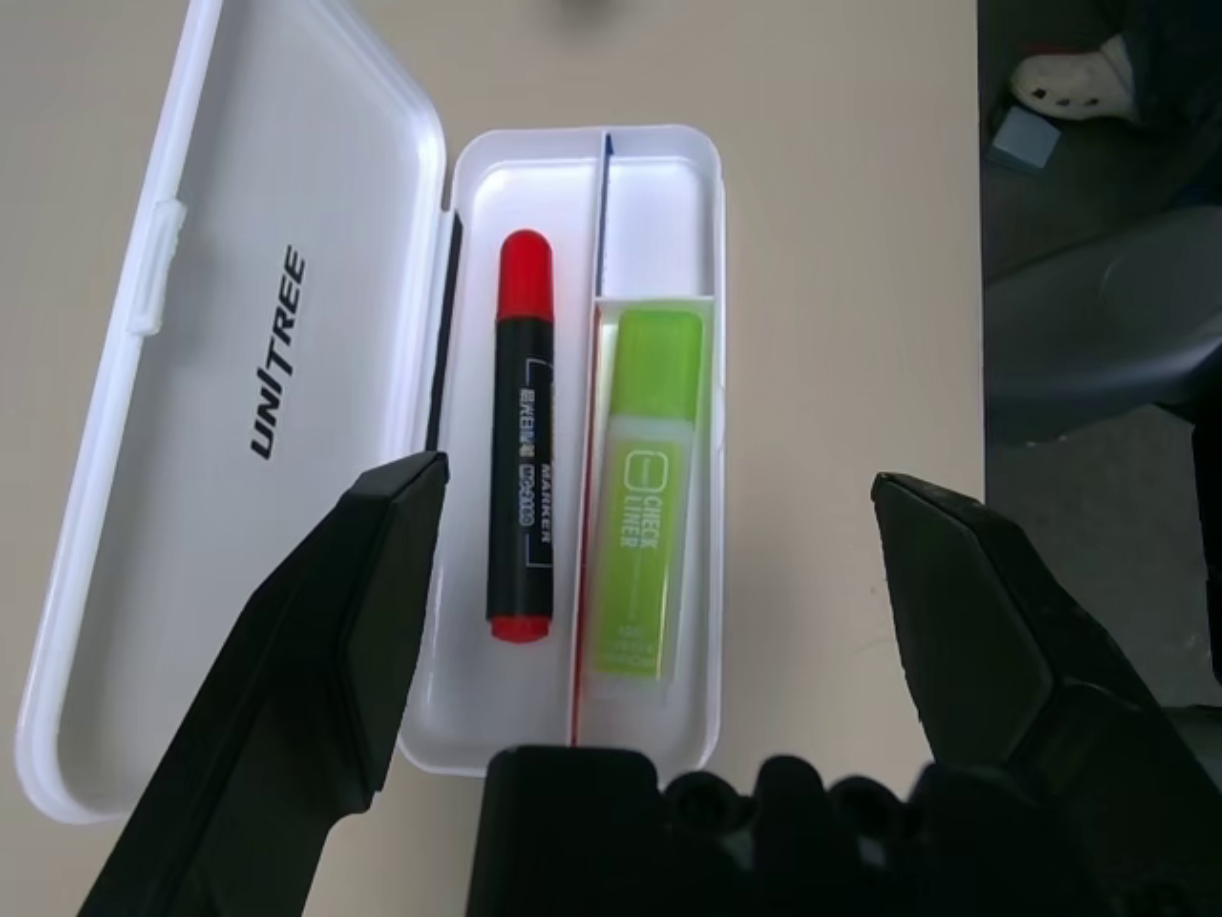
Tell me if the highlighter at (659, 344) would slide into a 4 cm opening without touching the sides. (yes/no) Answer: Yes
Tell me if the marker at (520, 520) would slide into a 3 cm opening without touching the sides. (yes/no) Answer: Yes
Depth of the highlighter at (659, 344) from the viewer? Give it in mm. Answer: Around 219 mm.
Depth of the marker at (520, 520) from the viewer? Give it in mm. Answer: It's 206 mm away.
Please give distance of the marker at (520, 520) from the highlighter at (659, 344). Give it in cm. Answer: Close to 6.5 cm.
